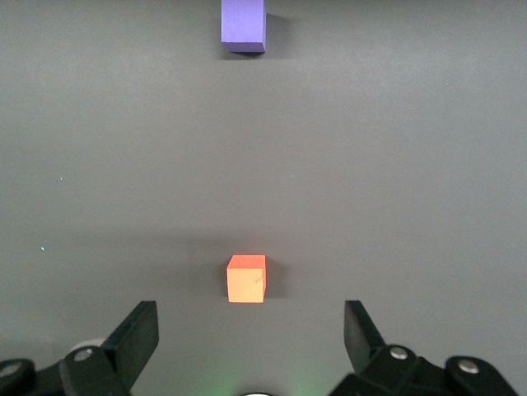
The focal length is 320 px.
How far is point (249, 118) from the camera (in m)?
0.538
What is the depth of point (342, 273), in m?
0.581
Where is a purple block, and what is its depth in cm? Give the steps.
Location: (243, 25)
Endpoints: (221, 26), (265, 26)
Apparent size = 265 - 221 = 44 px
True size ~ 6.5 cm
Depth = focal length * true size / apparent size = 320 * 6.5 / 44 = 47.3 cm
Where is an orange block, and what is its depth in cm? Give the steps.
Location: (247, 278)
Endpoints: (246, 254), (246, 303)
Apparent size = 303 - 254 = 49 px
True size ~ 8.5 cm
Depth = focal length * true size / apparent size = 320 * 8.5 / 49 = 55.5 cm
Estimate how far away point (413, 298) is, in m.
0.581
